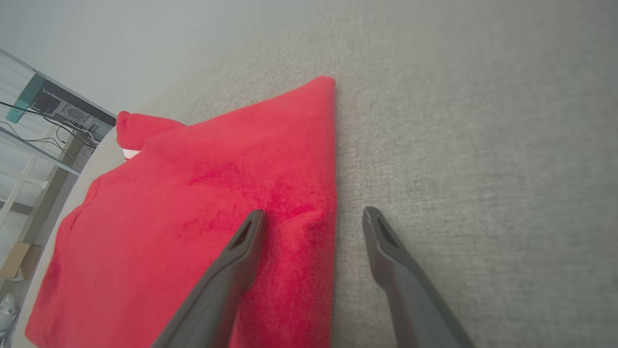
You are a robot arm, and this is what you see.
The camera's distance to the surface at [59, 306] is greater than its distance to the surface at [184, 237] by 0.022m.
distance from the surface at [138, 254] to the surface at [184, 237] is roughly 0.028m
The camera sees the surface at [570, 82] at a depth of 0.081m.
Depth-wise, of the surface at [138, 254] and the surface at [272, 46], the nearer is the surface at [138, 254].
The surface at [570, 82] lies at a distance from the surface at [272, 46] of about 0.209m.
The surface at [350, 134] and the surface at [59, 306] are 0.199m apart.
Seen from the camera, the surface at [118, 320] lies at a depth of 0.103m.
